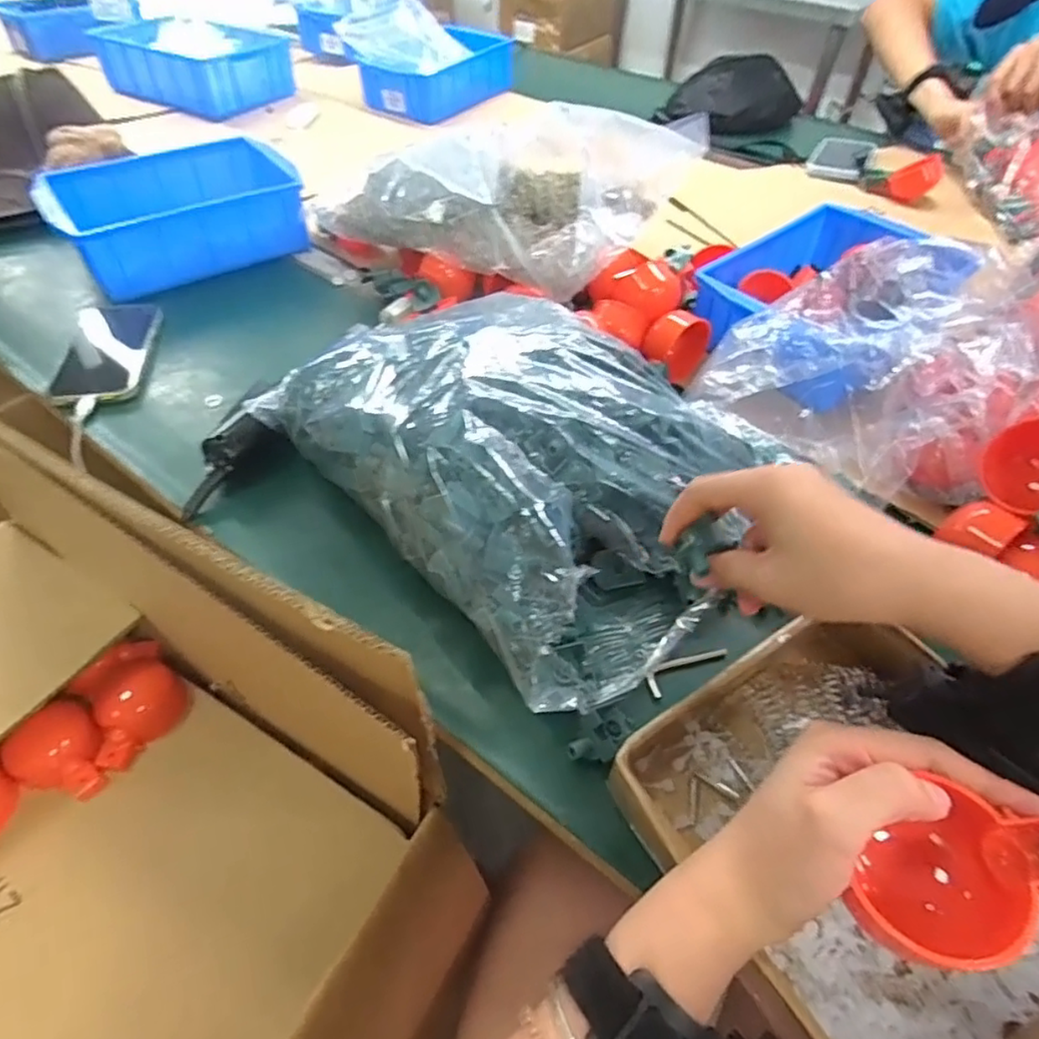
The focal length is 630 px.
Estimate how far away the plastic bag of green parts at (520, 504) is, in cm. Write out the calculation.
Edges: (356, 330), (663, 661)
True span ≈ 33.0 cm
Apparent span = √((663 - 356)² + (661 - 330)²) = 451 px
Depth = focal length · true span / apparent span = 630 · 33.0 / 451 = 46.1 cm
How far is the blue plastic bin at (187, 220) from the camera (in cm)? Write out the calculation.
Edges: (47, 223), (300, 177)
True span ≈ 29.8 cm
Apparent span = √((300 - 47)² + (223 - 177)²) = 257 px
Depth = focal length · true span / apparent span = 630 · 29.8 / 257 = 73.1 cm
